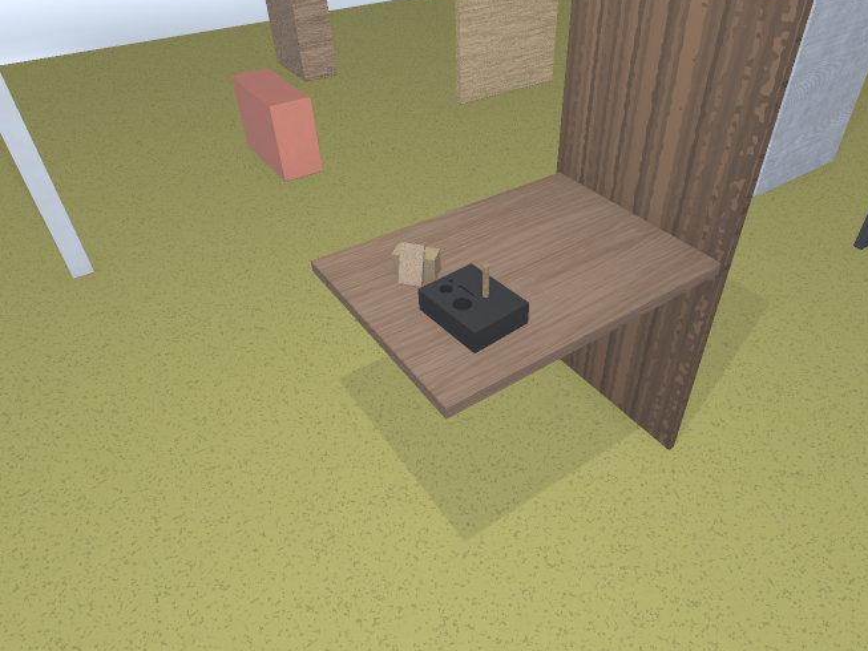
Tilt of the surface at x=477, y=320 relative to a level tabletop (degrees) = 1 degree
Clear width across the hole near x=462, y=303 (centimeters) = 3.7 centimeters
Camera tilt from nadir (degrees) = 50 degrees
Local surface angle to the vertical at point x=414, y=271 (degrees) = 22 degrees
